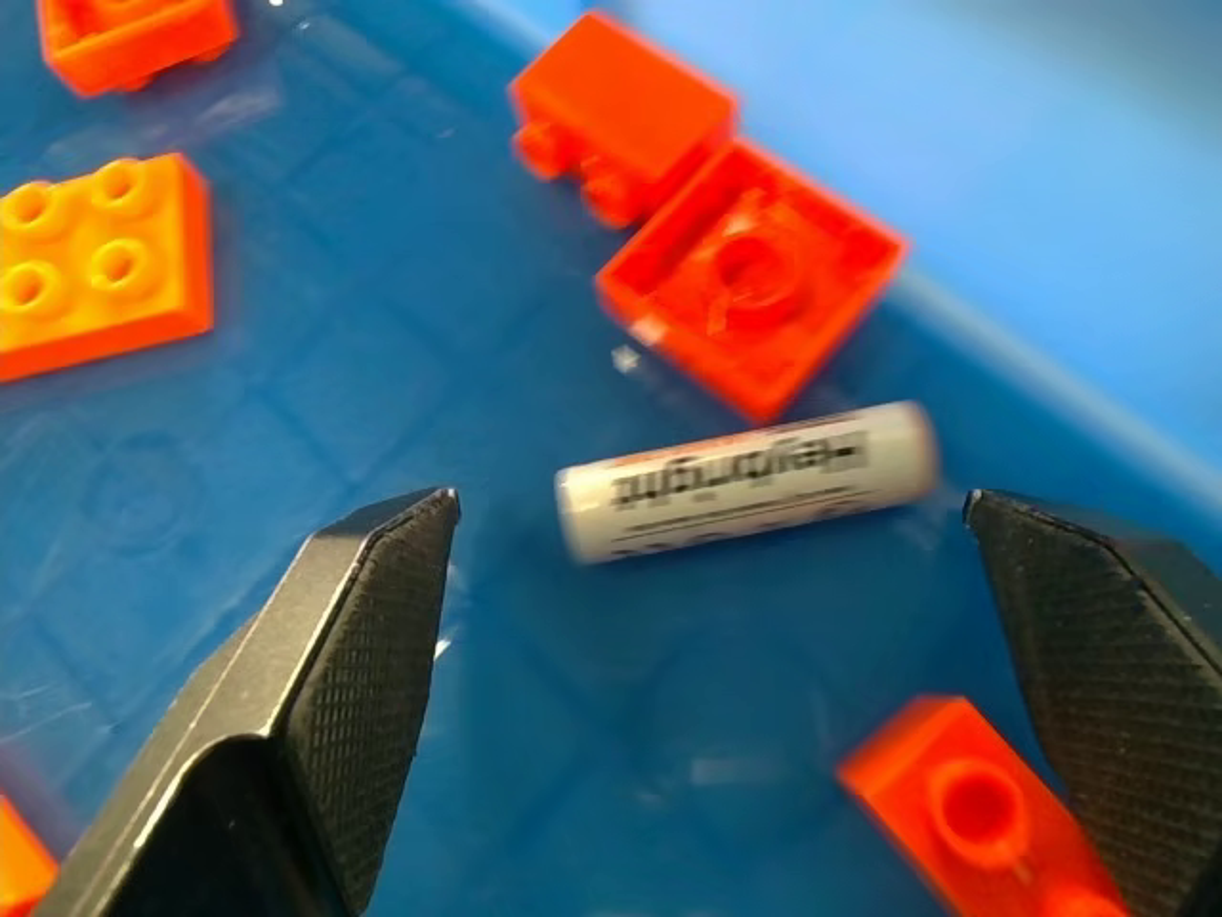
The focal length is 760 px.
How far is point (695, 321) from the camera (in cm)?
11.3
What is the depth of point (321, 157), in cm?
14.2
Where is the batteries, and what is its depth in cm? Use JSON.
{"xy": [749, 484], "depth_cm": 10.2}
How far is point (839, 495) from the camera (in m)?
0.102
